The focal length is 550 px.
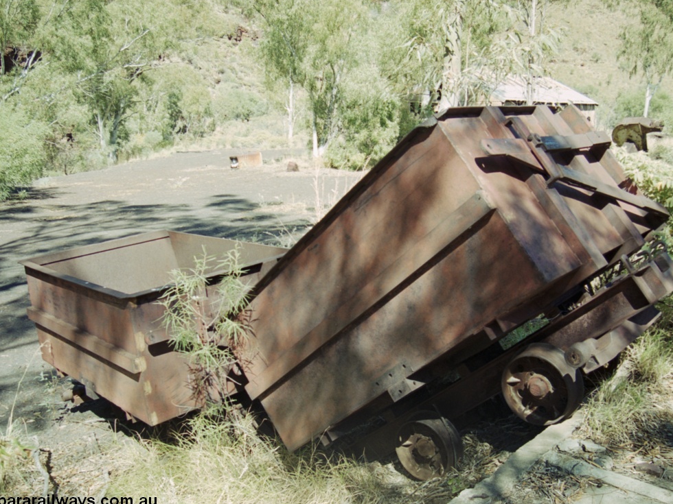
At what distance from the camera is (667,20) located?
34.2 m

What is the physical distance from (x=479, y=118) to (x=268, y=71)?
25732 mm

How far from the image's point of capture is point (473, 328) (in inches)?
111

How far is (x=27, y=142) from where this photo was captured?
15.1m

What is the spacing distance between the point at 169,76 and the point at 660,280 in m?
46.2

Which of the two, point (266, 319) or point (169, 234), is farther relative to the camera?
point (169, 234)

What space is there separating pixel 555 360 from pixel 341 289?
1276mm

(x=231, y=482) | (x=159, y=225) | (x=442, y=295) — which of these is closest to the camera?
(x=442, y=295)

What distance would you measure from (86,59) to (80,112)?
10.5ft

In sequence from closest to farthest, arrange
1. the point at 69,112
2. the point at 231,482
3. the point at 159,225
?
the point at 231,482 < the point at 159,225 < the point at 69,112

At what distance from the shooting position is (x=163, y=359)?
352 centimetres

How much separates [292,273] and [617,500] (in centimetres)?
219

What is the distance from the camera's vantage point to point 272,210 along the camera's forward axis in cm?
1375

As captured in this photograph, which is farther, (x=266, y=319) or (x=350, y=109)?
(x=350, y=109)

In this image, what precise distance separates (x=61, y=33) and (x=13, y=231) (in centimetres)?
1170

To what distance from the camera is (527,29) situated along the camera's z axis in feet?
48.4

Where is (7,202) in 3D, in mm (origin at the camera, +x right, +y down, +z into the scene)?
(-9303, -1403, 16004)

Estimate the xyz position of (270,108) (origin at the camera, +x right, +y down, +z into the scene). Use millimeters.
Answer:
(-7101, -15663, 60172)

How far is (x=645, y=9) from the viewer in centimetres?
3467

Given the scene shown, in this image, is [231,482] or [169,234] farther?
[169,234]

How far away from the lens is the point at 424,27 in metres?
16.5

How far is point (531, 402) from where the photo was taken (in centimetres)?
322

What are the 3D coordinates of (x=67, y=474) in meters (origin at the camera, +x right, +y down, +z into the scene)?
(-1.84, 1.53, 3.84)
